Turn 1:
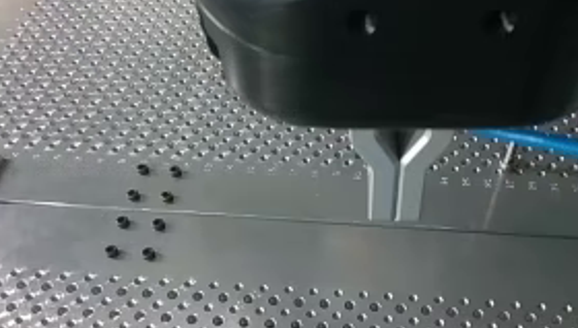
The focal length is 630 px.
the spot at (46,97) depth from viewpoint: 665 millimeters.
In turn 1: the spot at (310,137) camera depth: 612 millimeters.
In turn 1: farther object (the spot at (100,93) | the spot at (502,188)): The spot at (100,93).
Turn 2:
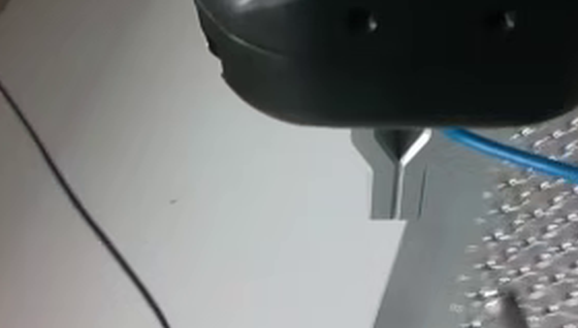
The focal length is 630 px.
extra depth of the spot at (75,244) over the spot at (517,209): 1099 millimeters.
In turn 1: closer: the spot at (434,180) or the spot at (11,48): The spot at (434,180).
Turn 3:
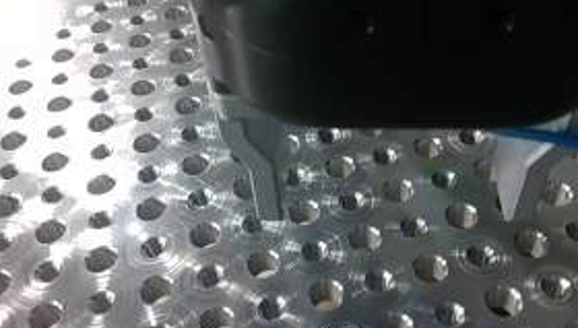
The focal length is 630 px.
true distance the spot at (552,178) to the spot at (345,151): 62 millimeters.
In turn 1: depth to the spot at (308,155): 596 millimeters.
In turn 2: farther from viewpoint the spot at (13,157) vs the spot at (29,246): The spot at (13,157).
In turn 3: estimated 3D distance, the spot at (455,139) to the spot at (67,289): 120 millimeters.
